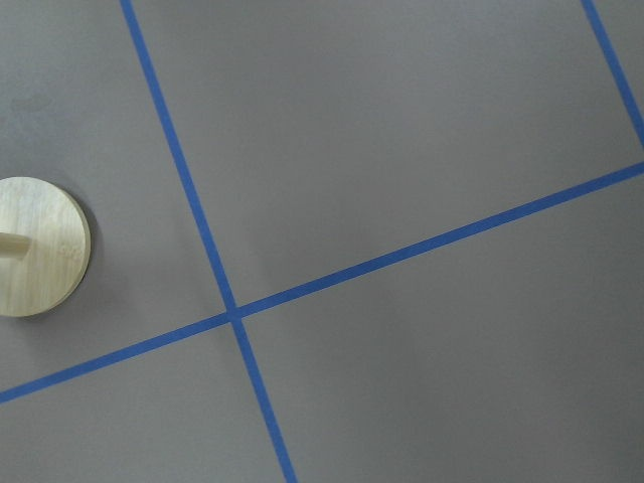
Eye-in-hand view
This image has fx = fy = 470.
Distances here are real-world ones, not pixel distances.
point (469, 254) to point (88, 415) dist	370 millimetres.
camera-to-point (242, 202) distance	425 millimetres.
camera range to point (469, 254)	414 millimetres.
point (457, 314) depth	411 millimetres.
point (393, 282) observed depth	415 millimetres.
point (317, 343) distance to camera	415 millimetres.
